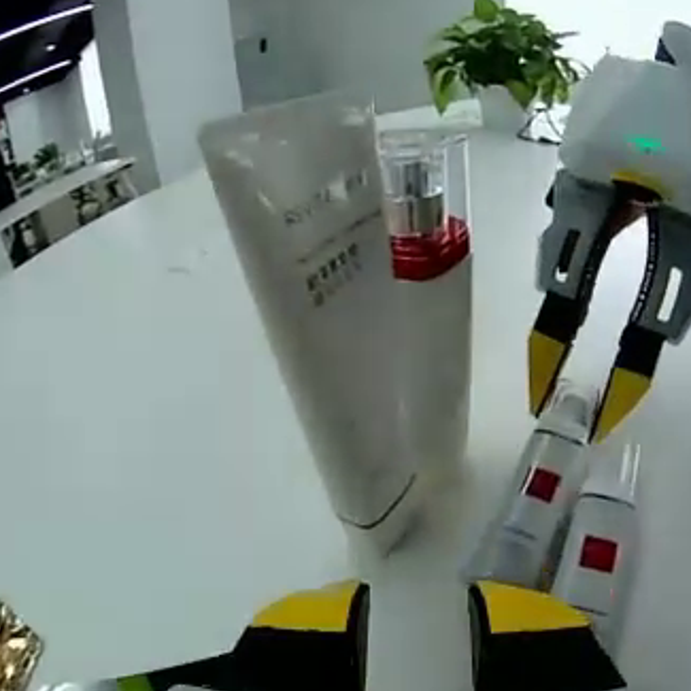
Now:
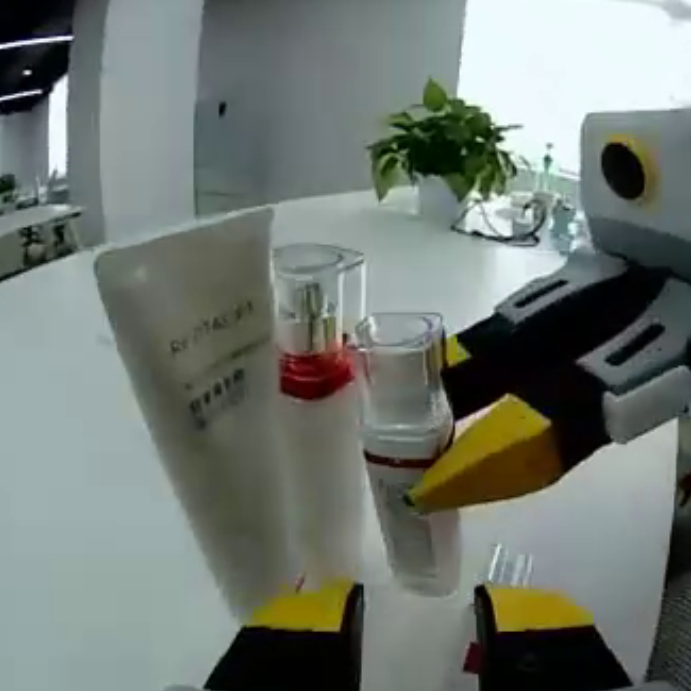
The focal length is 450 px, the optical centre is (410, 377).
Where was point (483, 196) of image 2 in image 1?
[546, 104]
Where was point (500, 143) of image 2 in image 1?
[558, 50]
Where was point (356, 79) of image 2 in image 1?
[398, 1]
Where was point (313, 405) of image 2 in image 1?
[424, 284]
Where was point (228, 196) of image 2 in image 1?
hidden
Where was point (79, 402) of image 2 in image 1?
[159, 333]
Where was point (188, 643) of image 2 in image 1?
[290, 557]
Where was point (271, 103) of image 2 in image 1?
[313, 33]
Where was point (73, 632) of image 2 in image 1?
[167, 560]
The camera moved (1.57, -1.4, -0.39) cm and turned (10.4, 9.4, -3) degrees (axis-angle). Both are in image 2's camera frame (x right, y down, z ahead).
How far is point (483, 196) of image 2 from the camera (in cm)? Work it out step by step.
Match in image 1: (546, 104)
Lens distortion: too large to triangulate
Estimated depth ~ 113.2 cm
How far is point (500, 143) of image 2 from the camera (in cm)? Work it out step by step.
Match in image 1: (558, 50)
Lens distortion: too large to triangulate
Estimated depth ~ 105.1 cm
